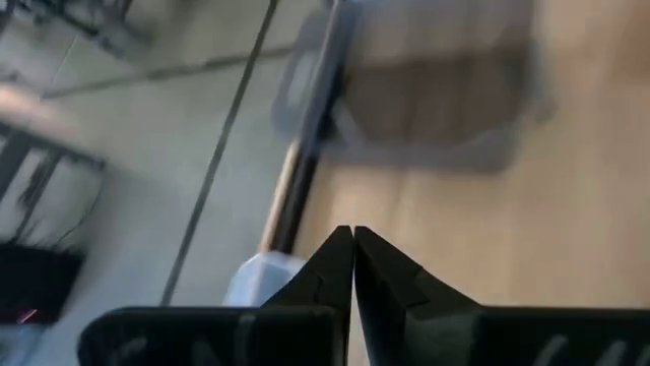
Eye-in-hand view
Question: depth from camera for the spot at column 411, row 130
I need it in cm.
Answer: 30.5 centimetres

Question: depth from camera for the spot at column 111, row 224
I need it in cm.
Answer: 219.8 centimetres

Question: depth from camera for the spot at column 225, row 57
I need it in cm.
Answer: 220.5 centimetres

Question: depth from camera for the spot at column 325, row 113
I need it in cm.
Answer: 34.6 centimetres

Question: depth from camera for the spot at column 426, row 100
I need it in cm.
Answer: 30.9 centimetres

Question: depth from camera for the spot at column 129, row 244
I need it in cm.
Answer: 200.1 centimetres

